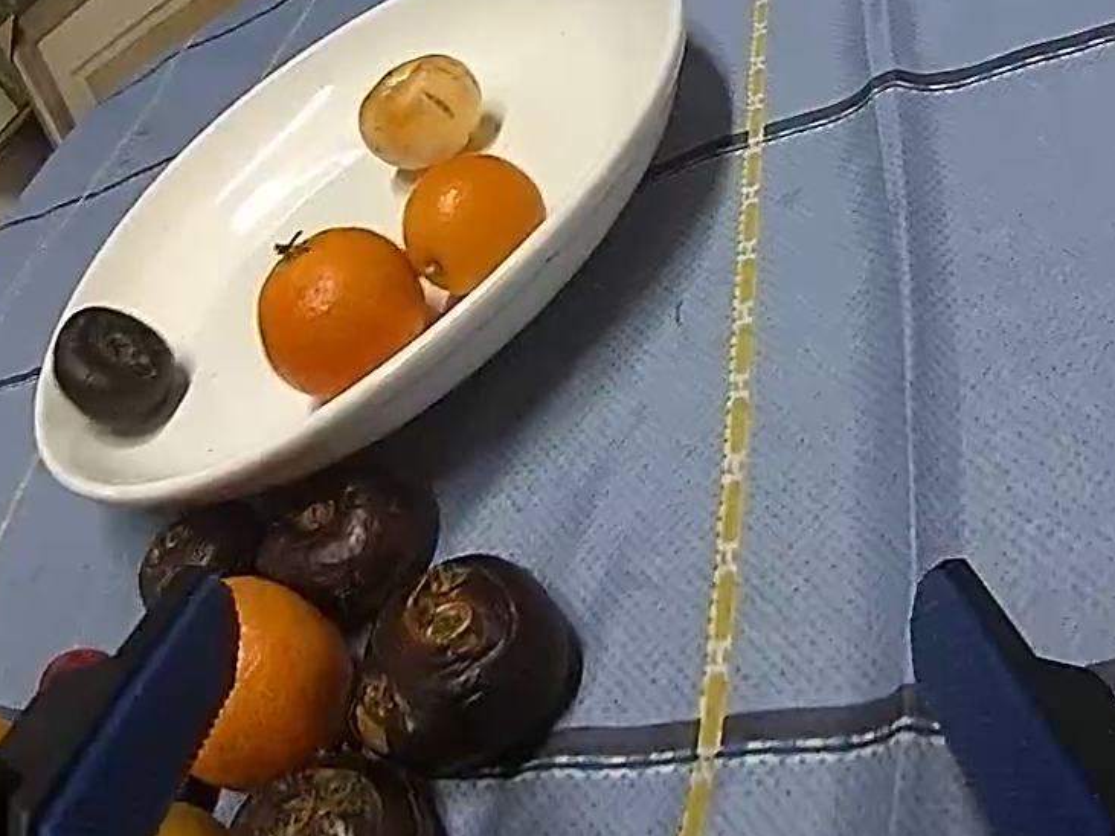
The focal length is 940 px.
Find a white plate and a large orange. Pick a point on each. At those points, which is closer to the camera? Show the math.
White plate: at (568, 34), depth ≈ 32.5 cm
Large orange: at (339, 302), depth ≈ 22.2 cm
Compare the depths: 22.2 < 32.5
Closer to the camera: large orange
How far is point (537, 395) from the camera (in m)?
0.229
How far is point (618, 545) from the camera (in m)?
0.189
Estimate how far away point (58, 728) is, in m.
0.074
